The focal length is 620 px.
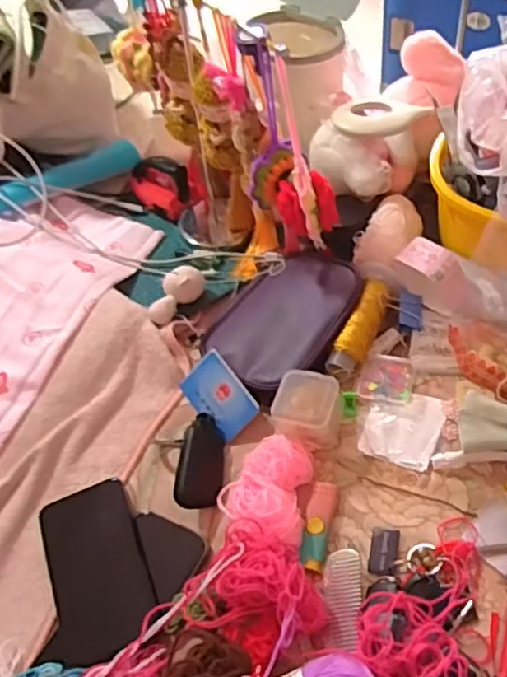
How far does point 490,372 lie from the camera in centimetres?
58.8

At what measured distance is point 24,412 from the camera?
673mm

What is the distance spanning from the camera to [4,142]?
803 mm

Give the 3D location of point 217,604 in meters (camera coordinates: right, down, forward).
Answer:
(-0.022, 0.220, 0.519)

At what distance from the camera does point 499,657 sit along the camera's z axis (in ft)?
1.567

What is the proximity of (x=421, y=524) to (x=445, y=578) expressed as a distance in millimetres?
55

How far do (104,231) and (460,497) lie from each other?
0.532m

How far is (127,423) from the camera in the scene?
670 millimetres

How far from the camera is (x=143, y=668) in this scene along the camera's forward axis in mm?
515

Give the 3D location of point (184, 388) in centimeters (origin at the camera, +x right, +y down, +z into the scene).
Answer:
(-6.1, 5.6, 68.4)

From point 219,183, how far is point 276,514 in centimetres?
43.3

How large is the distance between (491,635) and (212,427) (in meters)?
0.324

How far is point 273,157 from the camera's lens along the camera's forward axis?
2.006 ft

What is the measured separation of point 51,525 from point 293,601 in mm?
253

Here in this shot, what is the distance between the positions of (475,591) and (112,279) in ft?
1.687

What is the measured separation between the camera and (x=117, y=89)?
0.992 m

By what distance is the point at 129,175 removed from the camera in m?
0.894

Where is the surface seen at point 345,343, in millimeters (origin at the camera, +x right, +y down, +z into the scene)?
(102, 7, 637)
